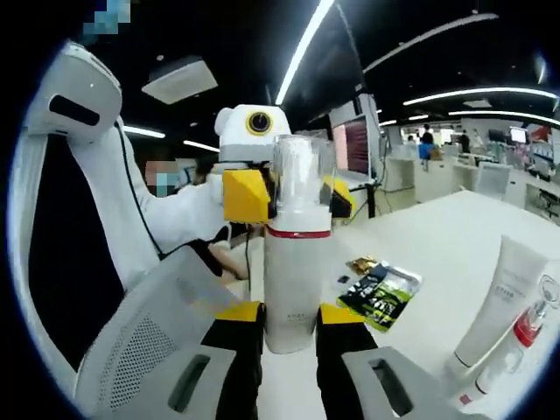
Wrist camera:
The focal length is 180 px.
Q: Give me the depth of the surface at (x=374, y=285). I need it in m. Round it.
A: 0.32 meters.
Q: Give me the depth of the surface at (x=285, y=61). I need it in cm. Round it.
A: 207 centimeters.
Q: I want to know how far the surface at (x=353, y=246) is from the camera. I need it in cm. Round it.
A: 49 centimeters.
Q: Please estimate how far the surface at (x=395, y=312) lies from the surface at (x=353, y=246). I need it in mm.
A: 257 millimeters.
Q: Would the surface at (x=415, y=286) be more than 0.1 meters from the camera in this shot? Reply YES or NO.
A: YES.
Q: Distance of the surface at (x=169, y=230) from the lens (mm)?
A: 239 millimeters.
